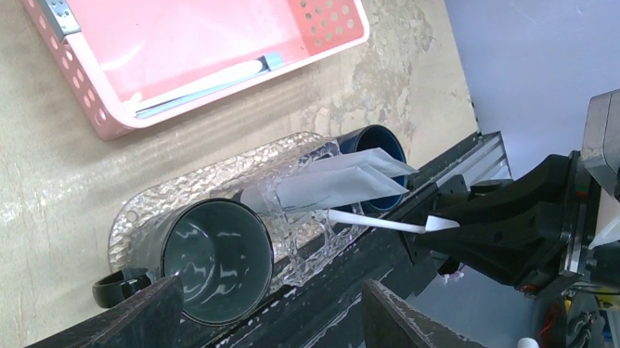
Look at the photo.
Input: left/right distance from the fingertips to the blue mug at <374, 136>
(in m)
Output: Right by 0.096 meters.
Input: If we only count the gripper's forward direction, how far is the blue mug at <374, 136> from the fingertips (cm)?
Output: Approx. 26.8 centimeters.
